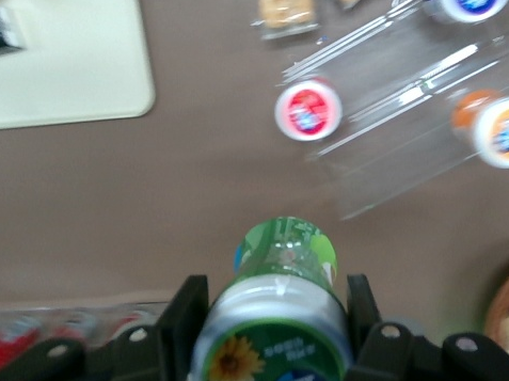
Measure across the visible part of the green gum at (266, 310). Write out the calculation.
Real size ≈ 4.4 cm
Edges: (210, 310), (344, 310)
Size in pixels = 344 - 210 = 134 px
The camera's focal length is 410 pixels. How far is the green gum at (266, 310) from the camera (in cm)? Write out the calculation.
Depth = focal length × real size / size in pixels = 410 × 4.4 / 134 = 13.5 cm
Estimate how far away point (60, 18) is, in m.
0.548
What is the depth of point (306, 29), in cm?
48.3
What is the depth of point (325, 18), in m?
0.526
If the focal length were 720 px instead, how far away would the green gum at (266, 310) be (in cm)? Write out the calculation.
Depth = focal length × real size / size in pixels = 720 × 4.4 / 134 = 23.6 cm
